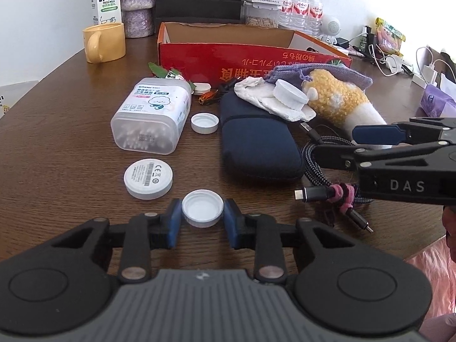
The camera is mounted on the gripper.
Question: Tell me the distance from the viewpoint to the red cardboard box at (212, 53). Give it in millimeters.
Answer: That's 304mm.

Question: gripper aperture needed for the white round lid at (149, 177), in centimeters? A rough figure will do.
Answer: About 4cm across.

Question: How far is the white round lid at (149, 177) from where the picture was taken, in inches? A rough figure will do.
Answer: It's roughly 7in from the lens.

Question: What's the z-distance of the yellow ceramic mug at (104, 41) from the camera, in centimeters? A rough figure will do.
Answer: Approximately 42cm.

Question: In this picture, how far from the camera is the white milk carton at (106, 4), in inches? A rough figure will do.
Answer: I'd estimate 21in.

